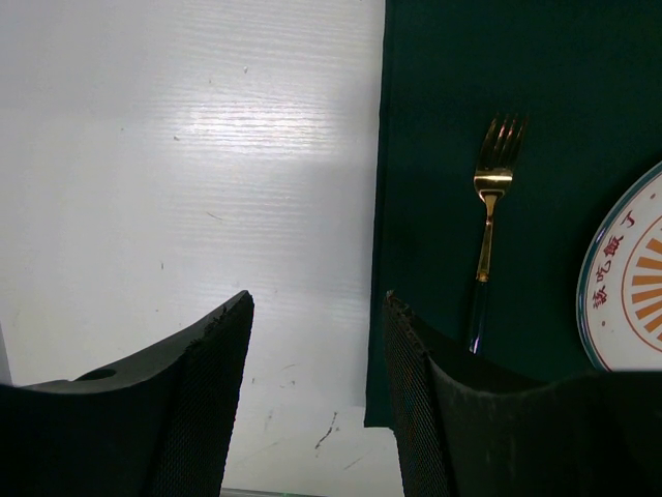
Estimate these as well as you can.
**Could you estimate how far the fork located at (x=486, y=228) is from the camera, in inches?**
11 inches

**What distance separates the spot at pixel (x=103, y=428) from the camera, in inches?**
2 inches

**depth from camera for the spot at pixel (x=115, y=259)
I need it in inches.**
12 inches

**What distance is the spot at pixel (x=230, y=265) from the camera at, in inches?**
12 inches

